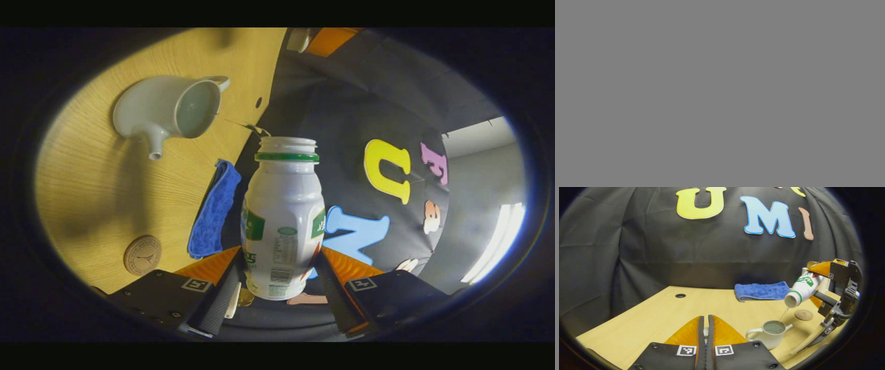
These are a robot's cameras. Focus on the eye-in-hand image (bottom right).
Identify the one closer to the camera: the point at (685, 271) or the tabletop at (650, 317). The tabletop at (650, 317).
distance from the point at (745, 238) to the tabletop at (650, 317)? 25.7 inches.
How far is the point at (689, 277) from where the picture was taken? 26.1 inches.
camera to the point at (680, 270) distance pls 24.9 inches.
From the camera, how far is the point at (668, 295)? 20.8 inches.
